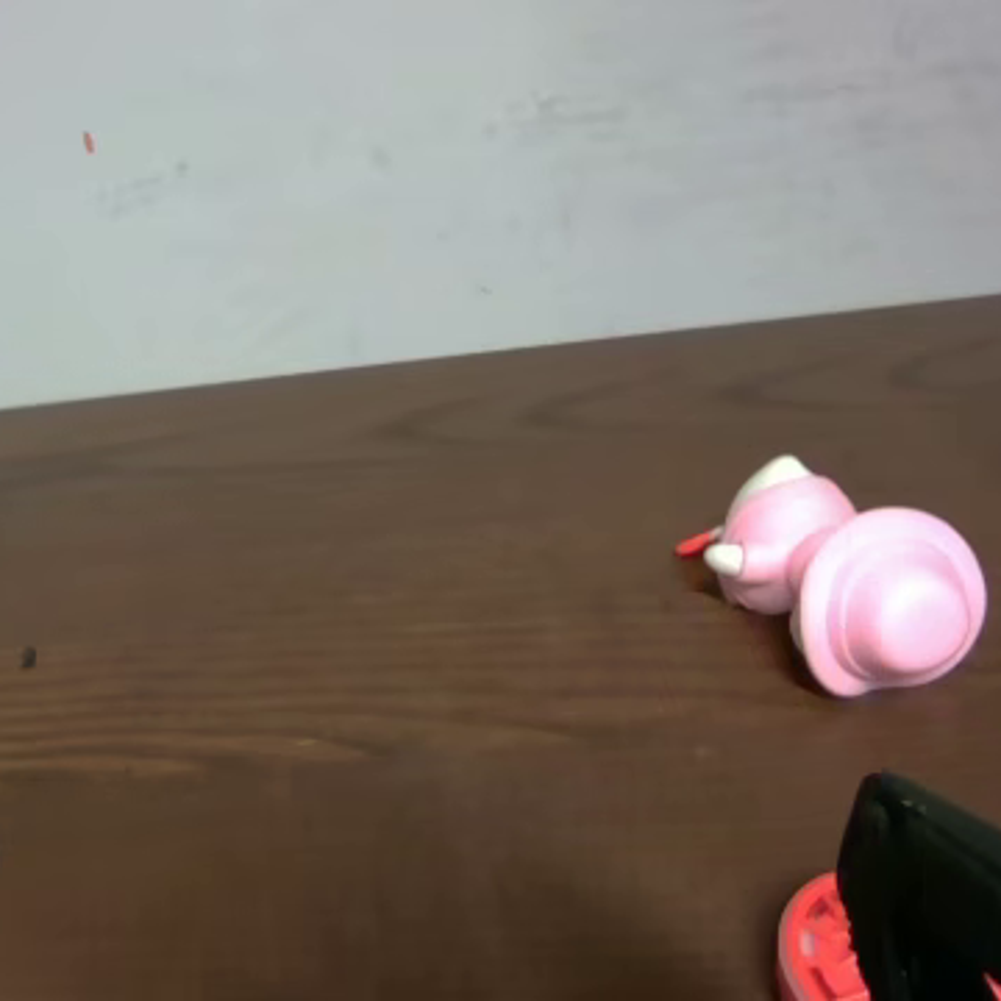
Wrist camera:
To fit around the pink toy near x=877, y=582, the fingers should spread 56 millimeters.
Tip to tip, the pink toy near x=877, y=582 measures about 95 millimeters.
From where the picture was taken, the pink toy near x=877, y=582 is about 293 millimeters away.
